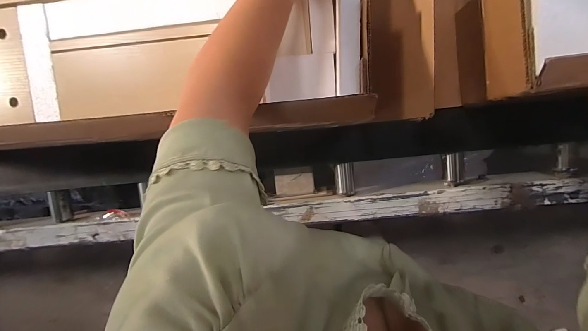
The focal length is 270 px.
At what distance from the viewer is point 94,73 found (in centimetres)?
45.4

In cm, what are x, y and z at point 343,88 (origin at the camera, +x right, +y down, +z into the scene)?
(6.6, -10.3, 36.5)

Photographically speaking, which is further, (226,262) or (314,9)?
(314,9)

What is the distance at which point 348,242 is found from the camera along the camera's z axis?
0.321 metres

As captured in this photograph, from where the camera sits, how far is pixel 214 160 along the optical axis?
0.665 ft

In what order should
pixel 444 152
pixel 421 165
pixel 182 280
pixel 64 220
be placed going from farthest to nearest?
pixel 421 165, pixel 64 220, pixel 444 152, pixel 182 280

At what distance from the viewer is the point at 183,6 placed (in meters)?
0.564

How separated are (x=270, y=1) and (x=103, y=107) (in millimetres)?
364

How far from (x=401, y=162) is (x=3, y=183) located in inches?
37.16

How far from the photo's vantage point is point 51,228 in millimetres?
559

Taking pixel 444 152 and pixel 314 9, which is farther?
pixel 444 152

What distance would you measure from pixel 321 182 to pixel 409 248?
3.260 feet

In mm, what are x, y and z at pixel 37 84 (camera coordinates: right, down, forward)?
(-368, -116, 393)

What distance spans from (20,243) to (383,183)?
34.62 inches

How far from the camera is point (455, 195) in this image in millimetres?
503

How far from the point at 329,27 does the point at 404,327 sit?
396 mm

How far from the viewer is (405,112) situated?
15.71 inches

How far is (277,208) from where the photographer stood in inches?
21.13

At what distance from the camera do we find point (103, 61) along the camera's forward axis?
0.465 meters

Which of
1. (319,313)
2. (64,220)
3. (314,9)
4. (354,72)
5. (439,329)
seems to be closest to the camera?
(319,313)

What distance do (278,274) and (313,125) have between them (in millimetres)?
212

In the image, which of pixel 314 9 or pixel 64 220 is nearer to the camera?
pixel 314 9

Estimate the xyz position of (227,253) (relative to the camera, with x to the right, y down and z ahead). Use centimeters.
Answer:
(-3.9, 5.1, 15.8)
